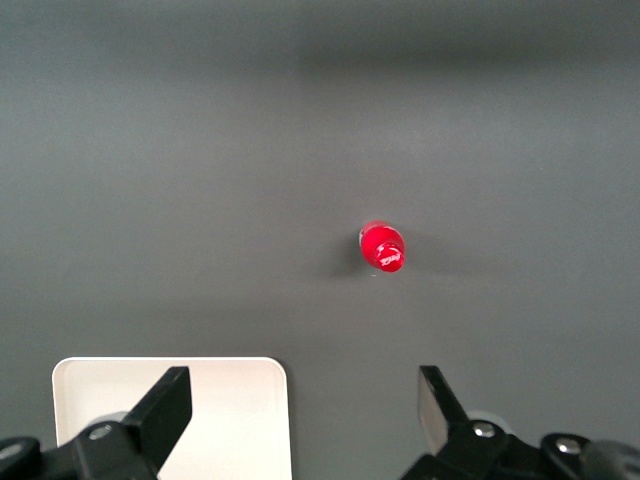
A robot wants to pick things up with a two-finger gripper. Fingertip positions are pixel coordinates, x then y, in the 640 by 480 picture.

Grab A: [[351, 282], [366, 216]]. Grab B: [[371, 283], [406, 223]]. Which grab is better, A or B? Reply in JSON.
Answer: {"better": "B", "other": "misses"}

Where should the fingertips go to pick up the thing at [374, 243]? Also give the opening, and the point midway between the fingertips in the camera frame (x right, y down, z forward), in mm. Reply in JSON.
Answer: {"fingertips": [[354, 243], [415, 260]], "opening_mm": 76, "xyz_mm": [72, 14, 463]}

